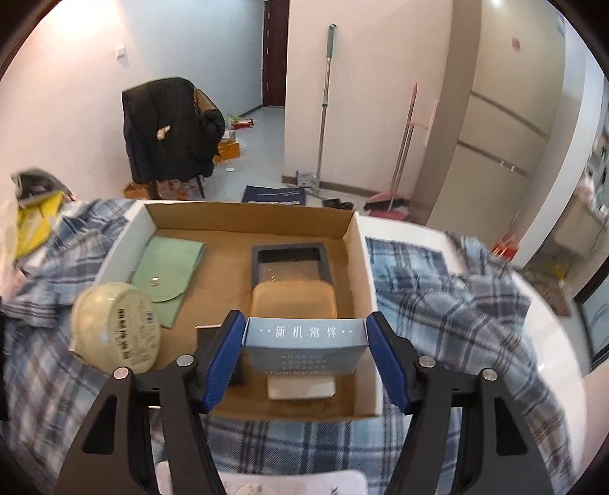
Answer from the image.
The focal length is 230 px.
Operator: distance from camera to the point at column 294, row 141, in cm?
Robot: 145
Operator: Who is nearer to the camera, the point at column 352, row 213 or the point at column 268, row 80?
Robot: point at column 352, row 213
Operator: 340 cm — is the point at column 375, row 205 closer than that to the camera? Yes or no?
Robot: yes
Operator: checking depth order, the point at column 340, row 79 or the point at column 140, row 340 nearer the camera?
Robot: point at column 140, row 340
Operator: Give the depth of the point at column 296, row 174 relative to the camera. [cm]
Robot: 164
